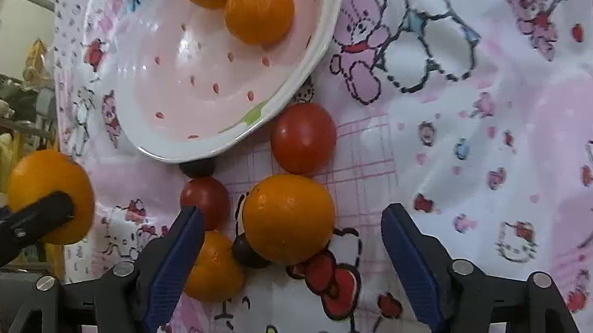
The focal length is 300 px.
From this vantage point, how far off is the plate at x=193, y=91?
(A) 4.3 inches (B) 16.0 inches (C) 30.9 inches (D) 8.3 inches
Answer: (D) 8.3 inches
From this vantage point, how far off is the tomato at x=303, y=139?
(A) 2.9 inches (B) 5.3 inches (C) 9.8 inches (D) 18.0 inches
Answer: (B) 5.3 inches
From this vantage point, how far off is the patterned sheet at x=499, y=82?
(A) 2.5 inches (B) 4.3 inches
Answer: (B) 4.3 inches
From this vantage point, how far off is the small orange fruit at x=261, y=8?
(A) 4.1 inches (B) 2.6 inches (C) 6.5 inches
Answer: (C) 6.5 inches
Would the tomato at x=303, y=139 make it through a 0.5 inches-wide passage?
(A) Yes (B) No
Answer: (B) No
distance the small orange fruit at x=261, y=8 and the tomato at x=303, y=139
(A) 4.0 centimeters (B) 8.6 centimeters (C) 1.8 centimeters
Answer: (B) 8.6 centimeters
